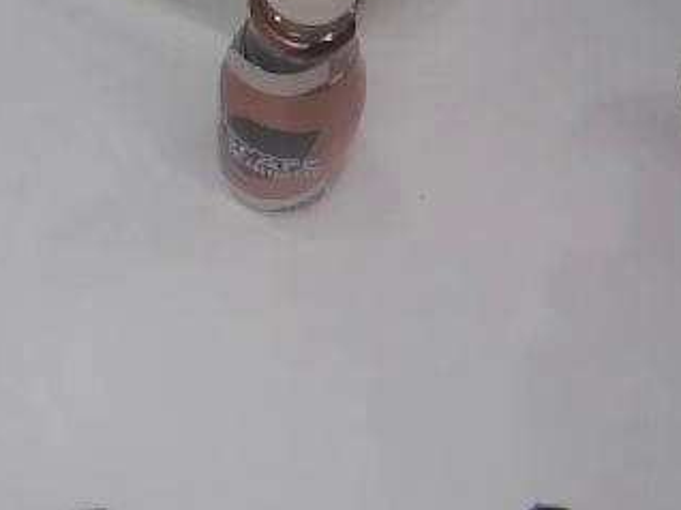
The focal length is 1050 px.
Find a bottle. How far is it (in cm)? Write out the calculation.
Pixel: (294, 58)
Opposite edges: (226, 56), (363, 63)
Size in pixels = √((363 − 226)² + (63 − 56)²) = 137 px
Actual size ≈ 4.9 cm
Depth = focal length × actual size / size in pixels = 1050 × 4.9 / 137 = 37.6 cm
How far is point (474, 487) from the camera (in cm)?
45.1
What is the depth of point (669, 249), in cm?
48.2
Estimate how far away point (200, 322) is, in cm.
45.8
